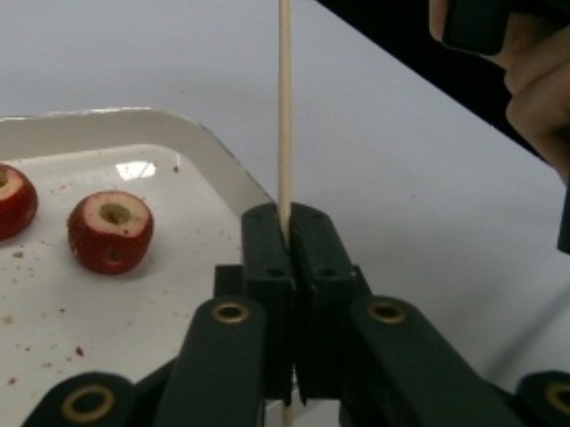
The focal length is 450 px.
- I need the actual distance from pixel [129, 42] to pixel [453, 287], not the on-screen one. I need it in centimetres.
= 26.1
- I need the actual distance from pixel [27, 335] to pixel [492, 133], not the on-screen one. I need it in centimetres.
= 42.8
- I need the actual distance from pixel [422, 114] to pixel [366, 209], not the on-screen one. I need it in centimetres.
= 18.7
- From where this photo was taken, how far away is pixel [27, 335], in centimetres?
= 12.9
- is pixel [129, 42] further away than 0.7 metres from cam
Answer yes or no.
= No
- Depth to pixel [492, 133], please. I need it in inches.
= 17.4
